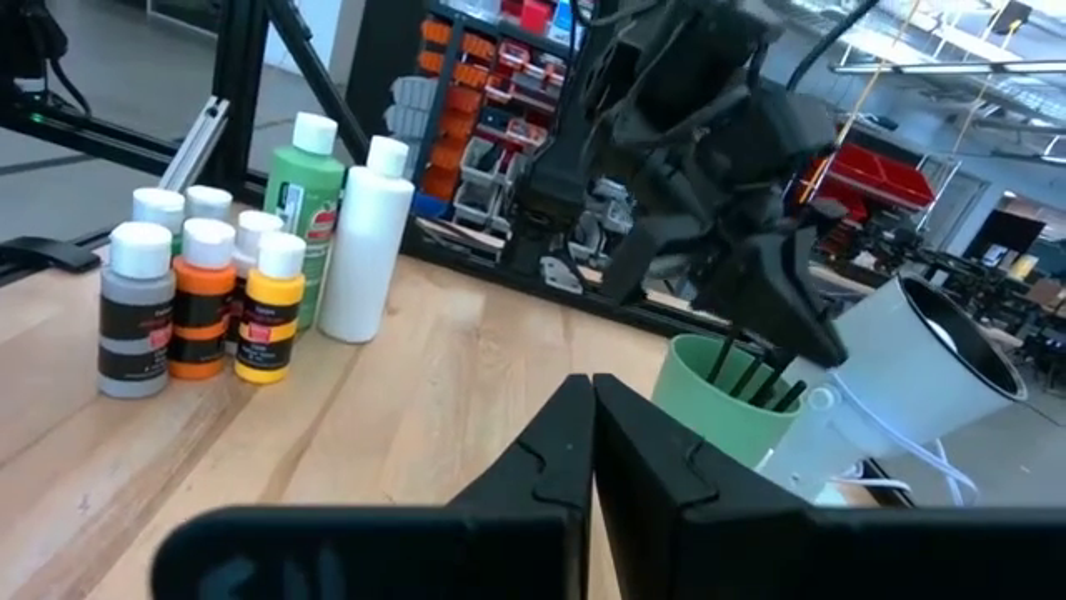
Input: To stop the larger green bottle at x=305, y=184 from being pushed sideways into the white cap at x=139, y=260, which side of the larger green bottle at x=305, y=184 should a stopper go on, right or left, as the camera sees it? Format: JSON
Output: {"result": "left"}
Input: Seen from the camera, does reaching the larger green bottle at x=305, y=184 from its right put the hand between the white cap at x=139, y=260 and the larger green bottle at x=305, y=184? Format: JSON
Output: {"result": "no"}
